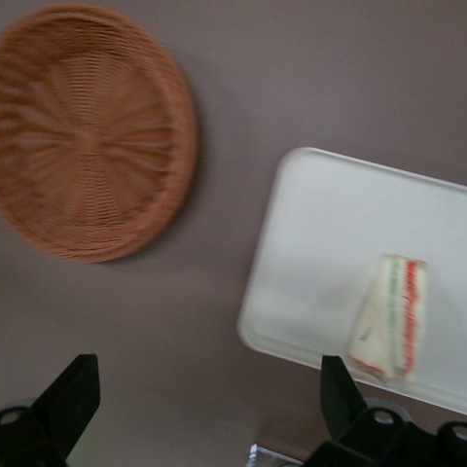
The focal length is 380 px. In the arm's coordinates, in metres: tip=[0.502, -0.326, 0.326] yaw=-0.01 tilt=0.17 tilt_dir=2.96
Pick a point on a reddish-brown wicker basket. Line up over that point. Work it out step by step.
Reddish-brown wicker basket: pixel (84, 131)
Going straight down, the gripper lands at: (272, 246)
Gap right in the image ~ -0.238 m
Gap up in the image ~ 0.145 m
Image right, in the arm's axes = (cos(yaw), sin(yaw)) = (cos(-0.01), sin(-0.01)) = (1.000, -0.010)
Image up, in the arm's axes = (-sin(yaw), cos(yaw)) = (0.010, 1.000)
Move = gap right * image right + gap up * image up = -0.238 * (1.000, -0.010) + 0.145 * (0.010, 1.000) = (-0.237, 0.147) m
New position = tip + move = (0.502, -0.326) + (-0.237, 0.147) = (0.265, -0.179) m
Length of the move = sqrt((-0.237)**2 + 0.147**2) = 0.279 m
Lined up before the move (within 0.02 m)? 0.279 >= 0.02, so no
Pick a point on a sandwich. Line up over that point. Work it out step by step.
Sandwich: pixel (393, 319)
Going straight down, the gripper lands at: (272, 246)
Gap right in the image ~ 0.150 m
Gap up in the image ~ -0.089 m
Image right, in the arm's axes = (cos(yaw), sin(yaw)) = (cos(-0.01), sin(-0.01)) = (1.000, -0.010)
Image up, in the arm's axes = (-sin(yaw), cos(yaw)) = (0.010, 1.000)
Move = gap right * image right + gap up * image up = 0.150 * (1.000, -0.010) + (-0.089) * (0.010, 1.000) = (0.149, -0.090) m
New position = tip + move = (0.502, -0.326) + (0.149, -0.090) = (0.651, -0.416) m
Length of the move = sqrt(0.149**2 + (-0.090)**2) = 0.174 m
Lined up before the move (within 0.02 m)? 0.174 >= 0.02, so no
